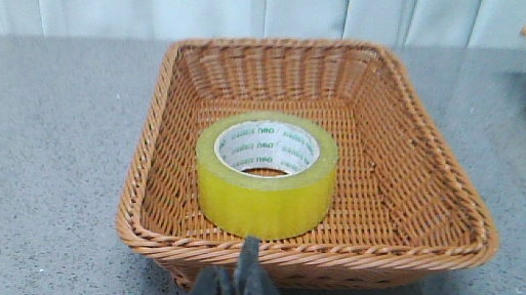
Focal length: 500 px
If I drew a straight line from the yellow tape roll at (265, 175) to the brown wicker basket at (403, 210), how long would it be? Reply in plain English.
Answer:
Straight line: 123 mm.
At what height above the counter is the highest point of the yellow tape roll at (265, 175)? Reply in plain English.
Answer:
Its top is 66 mm up.
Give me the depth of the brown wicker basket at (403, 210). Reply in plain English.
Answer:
Looks like 402 mm.
